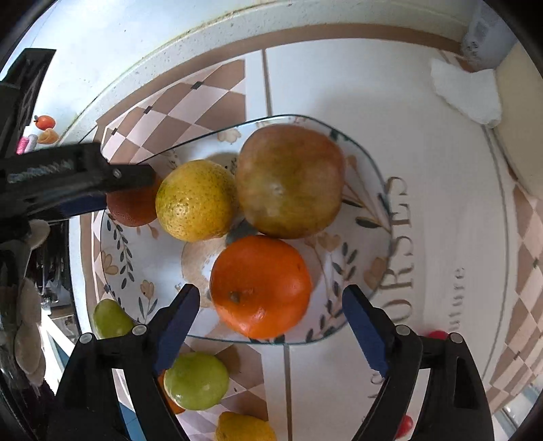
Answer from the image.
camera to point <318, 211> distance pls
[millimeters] about 97 mm
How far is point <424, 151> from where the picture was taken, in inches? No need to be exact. about 5 in
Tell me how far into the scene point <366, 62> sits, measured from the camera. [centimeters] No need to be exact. about 14 cm
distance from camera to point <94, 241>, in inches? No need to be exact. about 9 in
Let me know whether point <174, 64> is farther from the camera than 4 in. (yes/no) yes
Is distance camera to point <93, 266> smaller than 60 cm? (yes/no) yes
